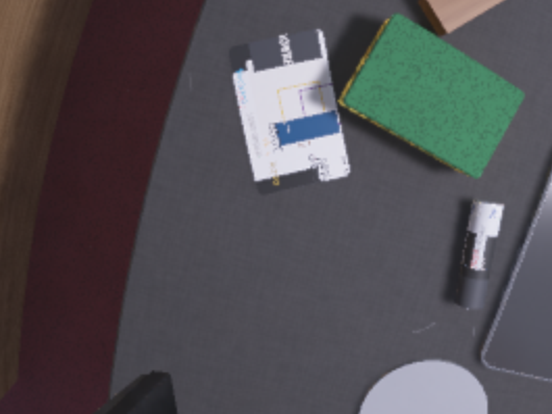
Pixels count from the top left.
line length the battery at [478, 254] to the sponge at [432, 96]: 98 mm
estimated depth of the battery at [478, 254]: 321 mm
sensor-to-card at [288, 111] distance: 326 mm
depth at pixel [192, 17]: 910 mm
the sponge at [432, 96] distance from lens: 293 mm
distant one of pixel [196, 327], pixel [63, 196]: pixel [63, 196]
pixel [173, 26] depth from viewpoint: 913 mm
